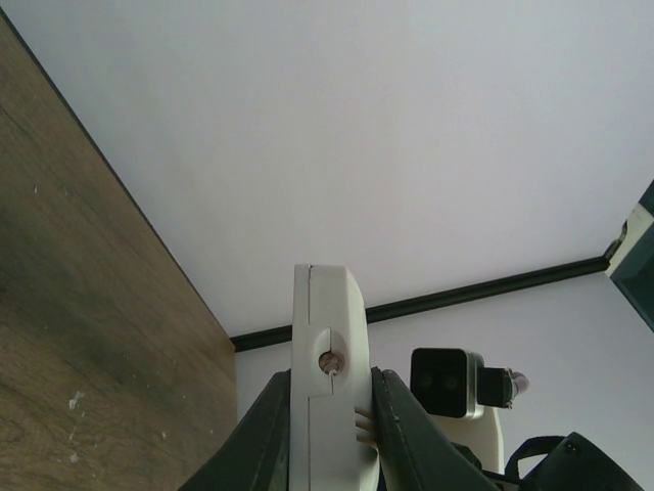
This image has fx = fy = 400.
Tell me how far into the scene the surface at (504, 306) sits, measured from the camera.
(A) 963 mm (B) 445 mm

A

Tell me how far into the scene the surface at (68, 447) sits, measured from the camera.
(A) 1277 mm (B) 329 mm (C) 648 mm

B

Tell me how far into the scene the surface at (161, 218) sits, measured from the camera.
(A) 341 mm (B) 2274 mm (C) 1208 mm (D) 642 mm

D

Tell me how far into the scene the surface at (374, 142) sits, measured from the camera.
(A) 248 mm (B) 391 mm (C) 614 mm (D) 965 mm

C

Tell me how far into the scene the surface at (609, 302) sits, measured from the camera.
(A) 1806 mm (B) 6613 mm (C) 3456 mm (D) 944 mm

D

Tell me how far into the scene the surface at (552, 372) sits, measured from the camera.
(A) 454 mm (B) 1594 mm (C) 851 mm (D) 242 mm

C

